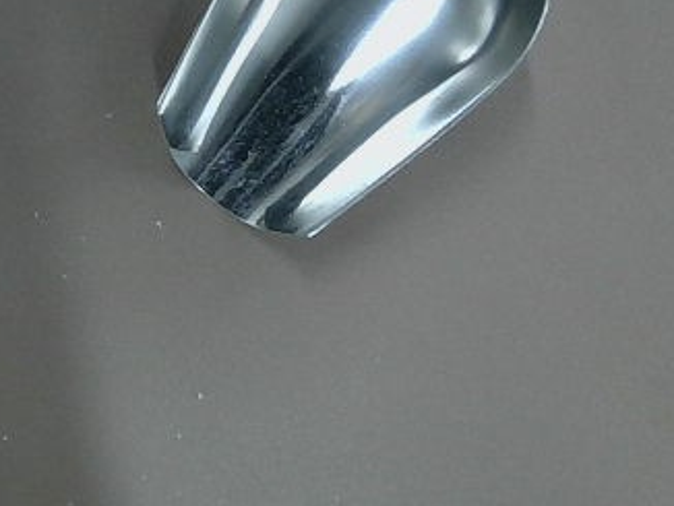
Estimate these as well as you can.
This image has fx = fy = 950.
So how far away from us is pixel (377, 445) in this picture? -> 355mm
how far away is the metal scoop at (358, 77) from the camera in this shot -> 322mm
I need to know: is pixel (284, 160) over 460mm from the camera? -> No
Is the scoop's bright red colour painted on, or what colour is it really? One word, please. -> Silver
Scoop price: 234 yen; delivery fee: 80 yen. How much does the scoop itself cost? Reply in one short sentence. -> The scoop costs 234 yen.
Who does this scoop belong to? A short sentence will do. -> I can't tell from the photo who owns it.
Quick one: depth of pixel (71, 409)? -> 339mm
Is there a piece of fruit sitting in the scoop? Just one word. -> No
